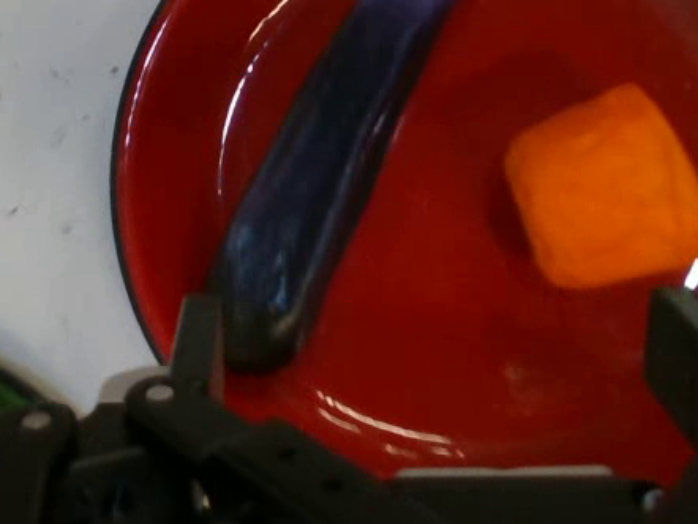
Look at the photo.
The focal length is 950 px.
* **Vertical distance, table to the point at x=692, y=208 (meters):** 0.05
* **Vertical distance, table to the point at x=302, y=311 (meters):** 0.03
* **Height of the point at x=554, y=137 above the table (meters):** 0.05
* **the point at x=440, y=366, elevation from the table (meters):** 0.00
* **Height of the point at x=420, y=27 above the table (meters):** 0.03
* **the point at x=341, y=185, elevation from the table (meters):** 0.04
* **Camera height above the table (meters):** 0.36
